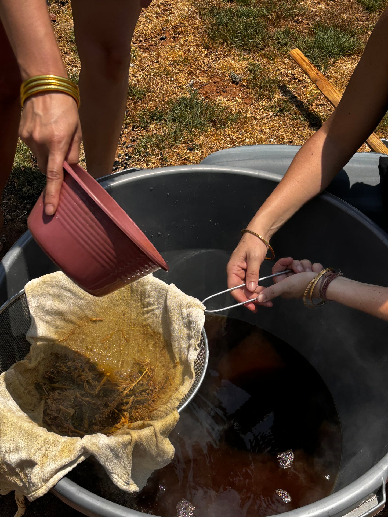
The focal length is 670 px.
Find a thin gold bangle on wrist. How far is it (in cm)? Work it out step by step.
Pixel: (49, 86)
Edges: (20, 87), (77, 87)
Apparent size = 77 − 20 = 57 px
Real size ≈ 6.6 cm
Distance from the camera = focal length × real size ÷ apparent size = 670 × 6.6 ÷ 57 = 77.6 cm
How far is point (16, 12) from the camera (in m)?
0.77
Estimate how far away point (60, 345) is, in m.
1.03
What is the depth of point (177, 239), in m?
1.15
